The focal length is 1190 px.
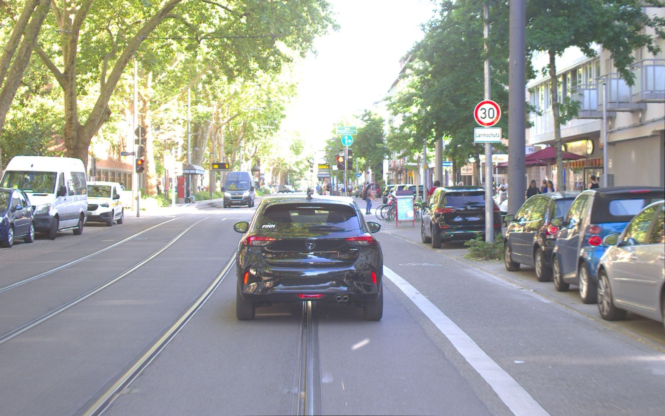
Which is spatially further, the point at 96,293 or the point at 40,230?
the point at 40,230

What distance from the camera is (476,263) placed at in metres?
24.8

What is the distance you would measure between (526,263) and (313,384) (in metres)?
12.7

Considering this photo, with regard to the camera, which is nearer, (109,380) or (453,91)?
(109,380)

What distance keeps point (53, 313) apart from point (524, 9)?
1286 cm

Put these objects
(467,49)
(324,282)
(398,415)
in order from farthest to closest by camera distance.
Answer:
(467,49)
(324,282)
(398,415)

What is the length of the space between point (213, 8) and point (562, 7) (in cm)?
3465

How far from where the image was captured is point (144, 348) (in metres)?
11.4

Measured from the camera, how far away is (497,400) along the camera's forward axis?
8.84 m

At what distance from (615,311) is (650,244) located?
107 cm

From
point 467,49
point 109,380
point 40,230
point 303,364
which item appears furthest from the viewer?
point 467,49

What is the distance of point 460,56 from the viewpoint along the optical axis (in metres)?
45.5

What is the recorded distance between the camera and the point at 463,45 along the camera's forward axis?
44.9 meters

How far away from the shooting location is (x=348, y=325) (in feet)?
43.8

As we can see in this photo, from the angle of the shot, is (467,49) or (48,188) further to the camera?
(467,49)

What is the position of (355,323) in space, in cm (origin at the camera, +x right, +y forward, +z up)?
(28, 1338, -134)

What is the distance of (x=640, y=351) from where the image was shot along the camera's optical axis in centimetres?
1171

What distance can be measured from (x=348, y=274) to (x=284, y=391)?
392cm

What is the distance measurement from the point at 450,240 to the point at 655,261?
18.5 meters

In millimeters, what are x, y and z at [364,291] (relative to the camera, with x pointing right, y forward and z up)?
(368, 12857, -938)

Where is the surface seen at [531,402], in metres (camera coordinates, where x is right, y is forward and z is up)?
(1.48, 8.73, -1.45)

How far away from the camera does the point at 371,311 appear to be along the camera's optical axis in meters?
13.3

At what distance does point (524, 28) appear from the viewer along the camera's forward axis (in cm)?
2395
